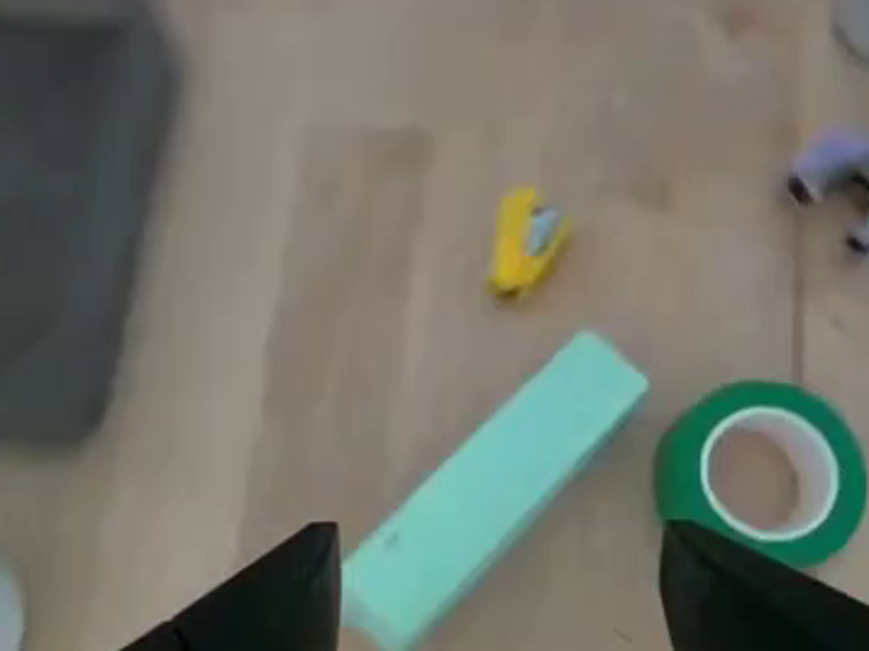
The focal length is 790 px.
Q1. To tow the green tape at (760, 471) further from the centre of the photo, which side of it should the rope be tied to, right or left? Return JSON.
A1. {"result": "right"}

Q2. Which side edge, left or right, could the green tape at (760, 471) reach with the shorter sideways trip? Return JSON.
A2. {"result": "right"}

